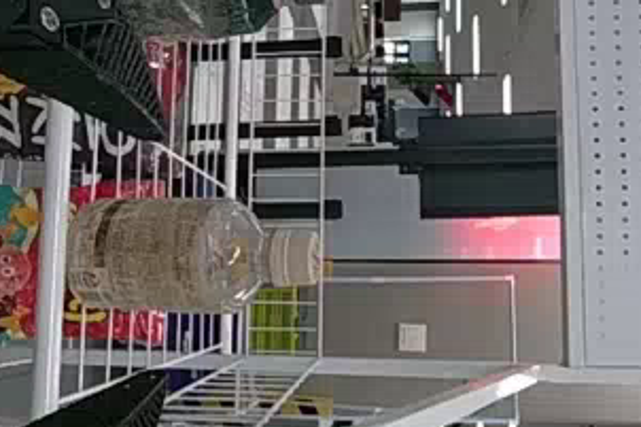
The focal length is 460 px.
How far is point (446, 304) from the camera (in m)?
2.059
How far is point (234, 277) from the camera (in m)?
0.234
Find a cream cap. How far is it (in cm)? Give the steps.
Pixel: (296, 258)
Edge pixels: (296, 232), (296, 285)
Span in pixels = 285 − 232 = 53 px
Actual span ≈ 2.8 cm
Depth = focal length × actual span ÷ span in pixels = 460 × 2.8 ÷ 53 = 24.3 cm
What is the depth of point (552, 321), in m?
1.999
